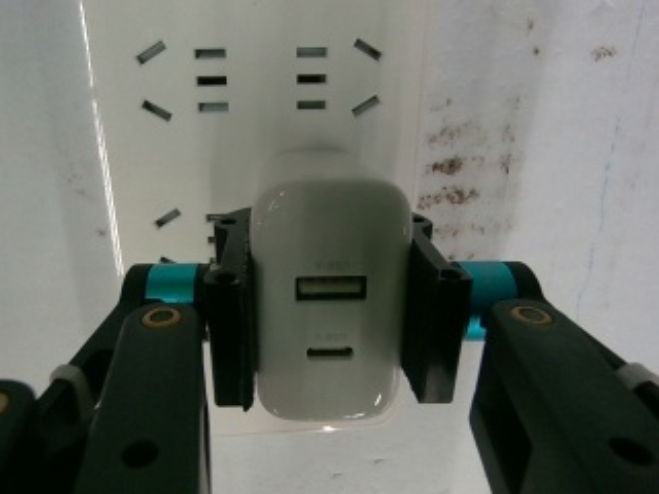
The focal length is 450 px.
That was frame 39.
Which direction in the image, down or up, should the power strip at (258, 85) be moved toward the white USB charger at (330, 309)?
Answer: down
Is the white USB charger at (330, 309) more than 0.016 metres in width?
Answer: yep
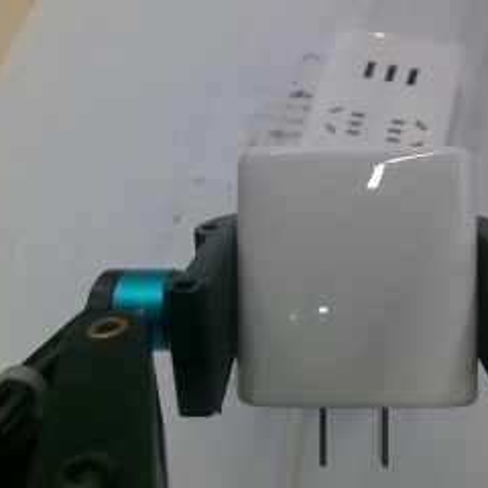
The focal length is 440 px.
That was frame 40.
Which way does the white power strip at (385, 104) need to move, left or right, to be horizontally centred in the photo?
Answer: left
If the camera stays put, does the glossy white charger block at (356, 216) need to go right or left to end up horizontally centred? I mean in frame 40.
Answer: left
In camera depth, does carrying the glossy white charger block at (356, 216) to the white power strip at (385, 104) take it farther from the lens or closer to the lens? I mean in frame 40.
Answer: farther
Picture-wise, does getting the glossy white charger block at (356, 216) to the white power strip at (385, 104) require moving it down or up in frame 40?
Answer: up
